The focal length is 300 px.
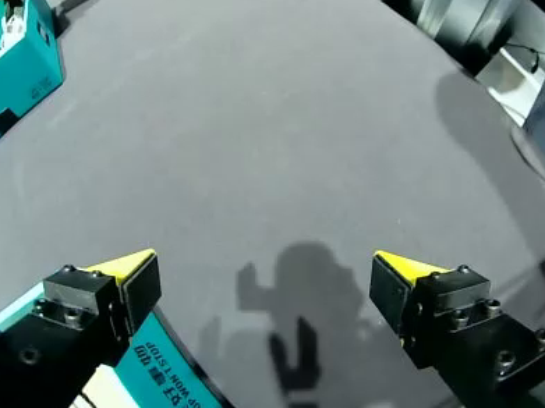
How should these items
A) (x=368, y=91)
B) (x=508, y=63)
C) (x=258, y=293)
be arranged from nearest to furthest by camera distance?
(x=258, y=293), (x=368, y=91), (x=508, y=63)

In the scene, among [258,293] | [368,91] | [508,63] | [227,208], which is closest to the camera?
[258,293]

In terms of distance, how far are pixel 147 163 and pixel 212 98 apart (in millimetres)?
133

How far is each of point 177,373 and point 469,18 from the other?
982 mm

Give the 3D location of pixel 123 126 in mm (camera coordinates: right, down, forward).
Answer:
(-226, -109, 393)

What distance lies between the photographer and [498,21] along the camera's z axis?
1.726 feet

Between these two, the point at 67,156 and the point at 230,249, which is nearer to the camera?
the point at 230,249

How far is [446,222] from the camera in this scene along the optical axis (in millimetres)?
340

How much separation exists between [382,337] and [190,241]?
10.08 inches

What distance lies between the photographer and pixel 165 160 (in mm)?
375

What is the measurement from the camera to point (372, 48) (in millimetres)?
421

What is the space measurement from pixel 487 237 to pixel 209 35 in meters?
0.543

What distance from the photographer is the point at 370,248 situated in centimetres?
33.8

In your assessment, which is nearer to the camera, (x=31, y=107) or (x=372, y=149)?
(x=372, y=149)

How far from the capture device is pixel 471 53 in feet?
2.229

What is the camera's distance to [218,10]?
45.6 centimetres

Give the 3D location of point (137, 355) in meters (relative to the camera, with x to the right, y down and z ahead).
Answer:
(-0.122, 0.145, 0.225)

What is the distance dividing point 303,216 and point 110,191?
10.26 inches

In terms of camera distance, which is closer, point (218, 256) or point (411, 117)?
point (218, 256)

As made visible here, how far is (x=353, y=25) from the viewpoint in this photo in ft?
1.431

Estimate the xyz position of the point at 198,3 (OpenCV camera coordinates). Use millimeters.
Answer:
(-150, -384, 465)

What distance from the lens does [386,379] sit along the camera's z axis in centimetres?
29.3

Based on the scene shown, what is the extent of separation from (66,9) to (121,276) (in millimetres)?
822
